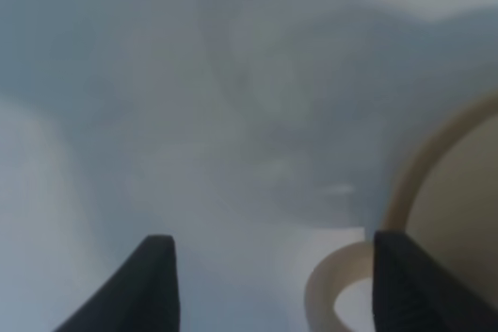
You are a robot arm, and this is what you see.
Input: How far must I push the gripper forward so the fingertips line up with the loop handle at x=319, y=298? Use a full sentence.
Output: For the fingertips to be even with the loop handle at x=319, y=298, the arm must advance 63 mm.
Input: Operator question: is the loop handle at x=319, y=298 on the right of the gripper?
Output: Yes
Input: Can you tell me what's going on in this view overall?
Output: It's a blurry close-up of a pale, bluish-grey background with soft light and dark patches. Two dark gripper fingers reach in from the bottom, and a tan-edged object with a small loop, perhaps a cup, is at the lower right. The gripper looks very close to the loop.
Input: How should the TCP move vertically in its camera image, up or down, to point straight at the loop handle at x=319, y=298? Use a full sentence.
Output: To be aimed dead at the loop handle at x=319, y=298, I should move in my camera view down.
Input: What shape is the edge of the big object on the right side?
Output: Its visible edge is curved, like part of a circle.
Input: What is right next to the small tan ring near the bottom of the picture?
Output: The small tan ring is next to a bigger tan-edged object on its right, with a dark gripper finger partly in front of it.
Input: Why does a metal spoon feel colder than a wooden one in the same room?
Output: Metal conducts heat away from your hand faster than wood does, so it feels colder even at the same temperature.
